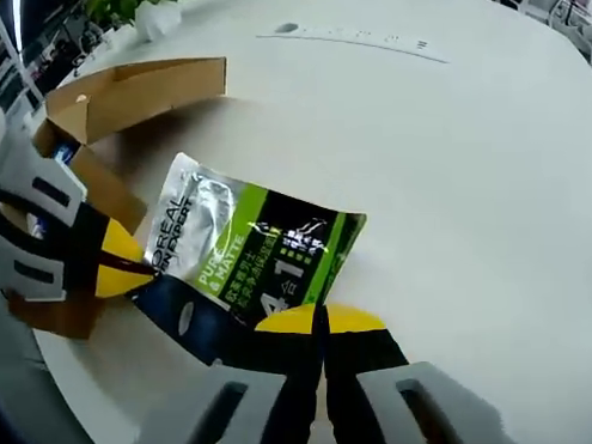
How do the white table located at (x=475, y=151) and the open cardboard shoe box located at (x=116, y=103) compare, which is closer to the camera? The open cardboard shoe box.
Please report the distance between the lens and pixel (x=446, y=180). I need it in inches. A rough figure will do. 6 inches.
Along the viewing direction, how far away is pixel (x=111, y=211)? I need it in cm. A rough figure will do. 16 centimeters.
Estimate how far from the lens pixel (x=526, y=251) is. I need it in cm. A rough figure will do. 12 centimeters.
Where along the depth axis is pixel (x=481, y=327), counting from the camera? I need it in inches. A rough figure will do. 4 inches.
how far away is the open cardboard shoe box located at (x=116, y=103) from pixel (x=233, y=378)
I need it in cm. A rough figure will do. 18 centimeters.
